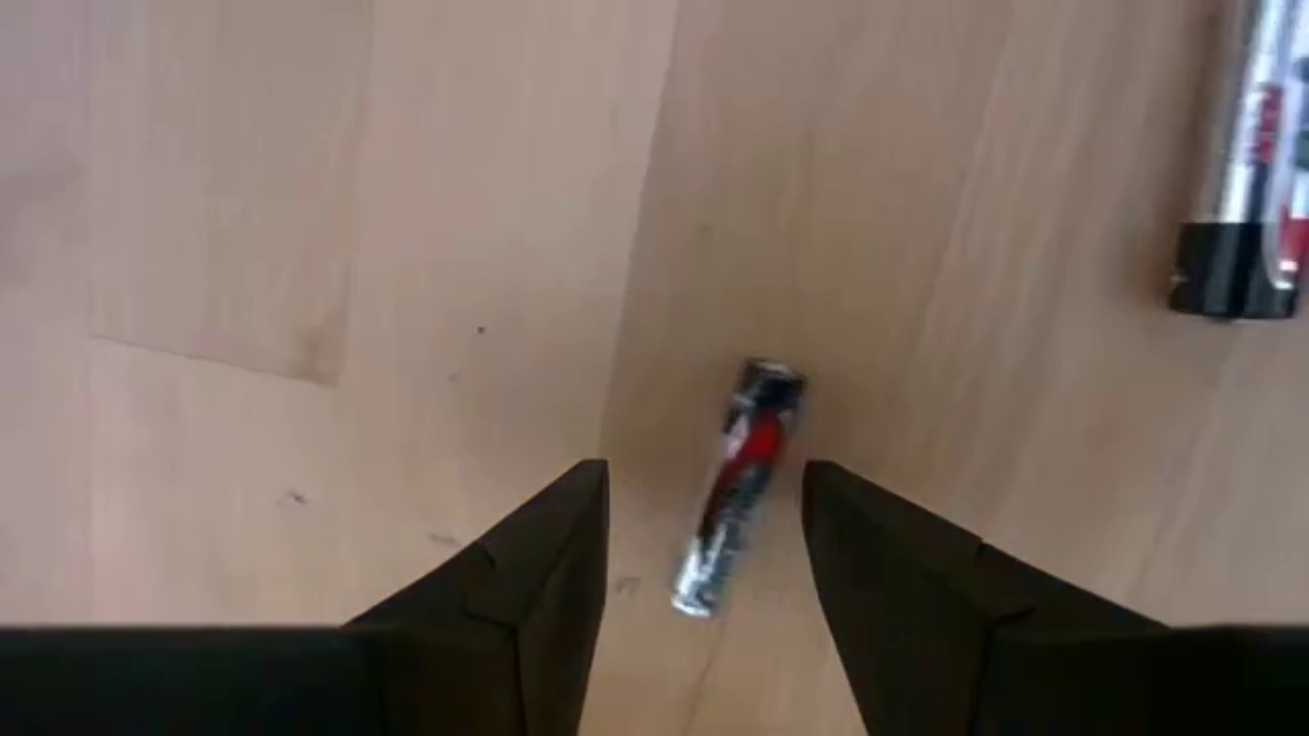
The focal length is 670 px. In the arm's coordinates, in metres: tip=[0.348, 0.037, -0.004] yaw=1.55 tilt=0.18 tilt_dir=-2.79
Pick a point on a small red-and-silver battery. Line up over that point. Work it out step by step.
Small red-and-silver battery: pixel (739, 461)
Where the gripper would land: (720, 485)
Gap right in the image: about 0.003 m
Gap up in the image: about 0.004 m
Image right, in the arm's axes = (cos(yaw), sin(yaw)) = (cos(1.55), sin(1.55)) = (0.021, 1.000)
Image up, in the arm's axes = (-sin(yaw), cos(yaw)) = (-1.000, 0.021)
Move = gap right * image right + gap up * image up = 0.003 * (0.021, 1.000) + 0.004 * (-1.000, 0.021) = (-0.004, 0.003) m
Goal = tip + move = (0.348, 0.037) + (-0.004, 0.003) = (0.344, 0.040) m
Length of the move = sqrt((-0.004)^2 + 0.003^2) = 0.005 m
Already lined up (within 0.02 m)? 0.005 < 0.02, so yes
